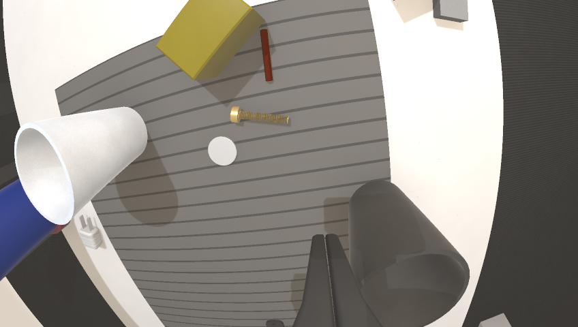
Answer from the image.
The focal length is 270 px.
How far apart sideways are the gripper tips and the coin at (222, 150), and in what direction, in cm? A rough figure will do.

7 cm to the left, approximately.

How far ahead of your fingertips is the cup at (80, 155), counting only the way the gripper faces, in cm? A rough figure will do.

2 cm more.

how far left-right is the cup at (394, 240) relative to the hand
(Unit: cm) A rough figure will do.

Roughly 3 cm to the right.

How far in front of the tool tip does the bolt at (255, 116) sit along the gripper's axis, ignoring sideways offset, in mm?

About 88 mm along the axis.

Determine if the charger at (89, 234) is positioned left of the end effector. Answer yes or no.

yes

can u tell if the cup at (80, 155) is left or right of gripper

Left, judging by the image.

